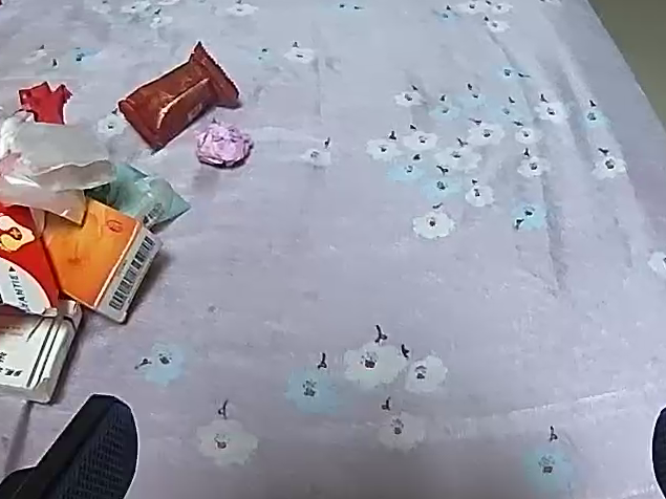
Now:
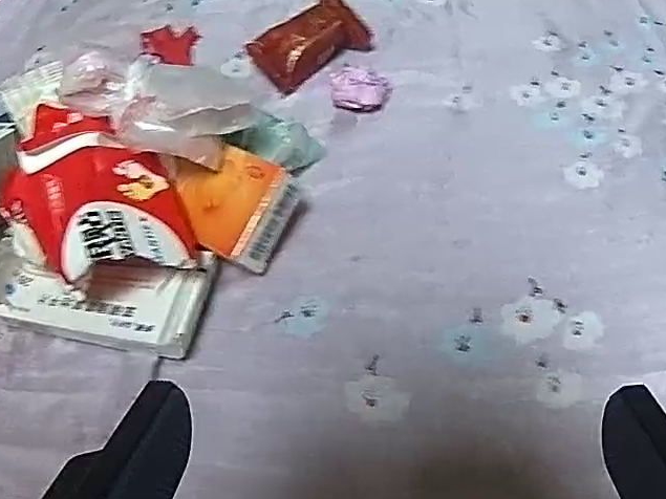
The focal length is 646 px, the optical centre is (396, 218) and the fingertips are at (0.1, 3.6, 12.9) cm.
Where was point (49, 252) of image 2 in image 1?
out of view
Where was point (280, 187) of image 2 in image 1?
[138, 240]
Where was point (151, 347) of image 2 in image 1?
[20, 391]
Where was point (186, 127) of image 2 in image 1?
[50, 182]
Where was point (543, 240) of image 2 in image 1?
[391, 289]
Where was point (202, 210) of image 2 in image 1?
[68, 261]
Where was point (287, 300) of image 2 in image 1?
[147, 347]
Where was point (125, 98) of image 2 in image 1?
out of view
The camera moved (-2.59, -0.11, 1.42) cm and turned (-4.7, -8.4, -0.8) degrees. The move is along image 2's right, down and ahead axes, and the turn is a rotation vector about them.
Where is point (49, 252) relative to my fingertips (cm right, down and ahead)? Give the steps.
Match in image 1: out of view, so can't triangulate
Estimated depth ~ 24.3 cm
Right of the camera ~ -14.5 cm
Down from the camera ~ 1.4 cm
Offset = (right, down, depth) - fingertips = (-14.5, 1.4, 24.3) - (0.1, 3.6, 12.9) = (-14.6, -2.2, 11.4) cm
Between the fingers? no
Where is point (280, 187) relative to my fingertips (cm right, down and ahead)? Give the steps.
Match in image 1: (138, 240)
Lens distortion: too large to triangulate
Estimated depth ~ 27.9 cm
Right of the camera = (x - centre x) * depth / focal length = (280 - 396) * 27.9 / 646 = -5.0 cm
Down from the camera = (y - centre y) * depth / focal length = (187 - 218) * 27.9 / 646 = -1.3 cm
Offset = (right, down, depth) - fingertips = (-5.0, -1.3, 27.9) - (0.1, 3.6, 12.9) = (-5.1, -4.9, 15.0) cm
Between the fingers? no
